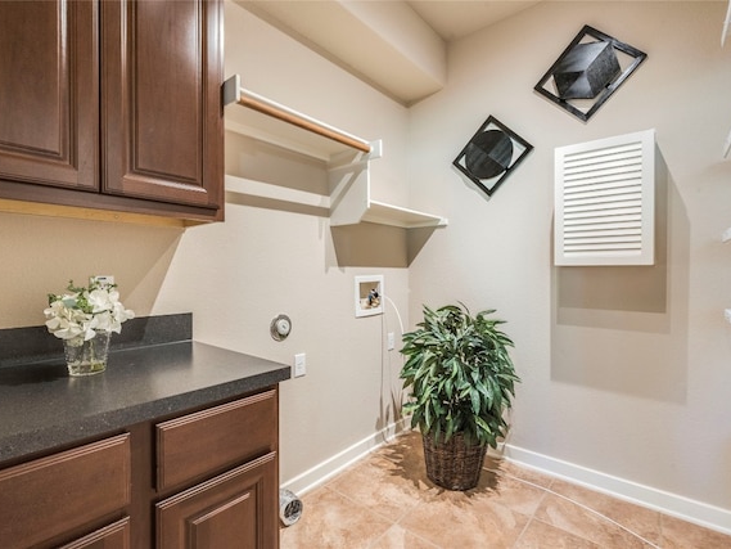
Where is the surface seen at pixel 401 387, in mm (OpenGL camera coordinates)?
(257, -823, -2701)

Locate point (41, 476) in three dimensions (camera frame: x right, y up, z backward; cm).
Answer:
(-61, -38, -66)

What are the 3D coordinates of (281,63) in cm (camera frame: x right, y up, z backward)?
(-43, 108, -188)

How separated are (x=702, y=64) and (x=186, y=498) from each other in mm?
2679

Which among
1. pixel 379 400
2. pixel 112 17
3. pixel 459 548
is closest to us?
pixel 112 17

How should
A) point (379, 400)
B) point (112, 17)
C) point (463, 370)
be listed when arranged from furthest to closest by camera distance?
point (379, 400) → point (463, 370) → point (112, 17)

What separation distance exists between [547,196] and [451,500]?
69.0 inches

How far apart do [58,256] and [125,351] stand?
0.38 metres

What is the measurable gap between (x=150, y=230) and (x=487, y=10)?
2314mm

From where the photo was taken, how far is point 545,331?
7.28 feet

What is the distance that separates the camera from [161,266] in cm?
143

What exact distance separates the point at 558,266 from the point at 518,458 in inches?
46.9

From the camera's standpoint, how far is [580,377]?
6.94ft

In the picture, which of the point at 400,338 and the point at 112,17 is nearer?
the point at 112,17

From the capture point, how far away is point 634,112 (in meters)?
1.95

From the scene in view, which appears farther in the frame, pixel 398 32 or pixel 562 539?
pixel 398 32

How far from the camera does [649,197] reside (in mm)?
1777

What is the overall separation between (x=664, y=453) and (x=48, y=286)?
2.75 m

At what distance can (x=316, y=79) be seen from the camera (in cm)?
207

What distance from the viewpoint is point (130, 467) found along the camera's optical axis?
0.80 metres

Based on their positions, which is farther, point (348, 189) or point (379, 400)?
point (379, 400)

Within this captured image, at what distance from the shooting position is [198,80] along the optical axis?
1.19m

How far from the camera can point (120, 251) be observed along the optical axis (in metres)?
1.32
